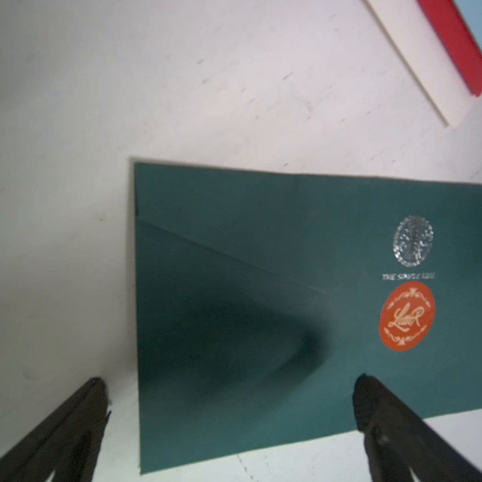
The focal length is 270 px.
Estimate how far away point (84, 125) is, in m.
0.08
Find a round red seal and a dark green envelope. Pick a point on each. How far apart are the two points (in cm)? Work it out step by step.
Round red seal: at (407, 313), depth ≈ 12.2 cm
Dark green envelope: at (266, 258), depth ≈ 10.1 cm
Gap in the image plane ≈ 7.1 cm
Depth gap = 12.2 - 10.1 = 2.1 cm
Straight-line distance = √(gap in the image plane² + depth gap²) = √(7.1² + 2.1²) = 7.4 cm
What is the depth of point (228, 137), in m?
0.09
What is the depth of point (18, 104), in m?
0.08
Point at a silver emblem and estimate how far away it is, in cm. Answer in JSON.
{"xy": [413, 238], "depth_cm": 11.5}
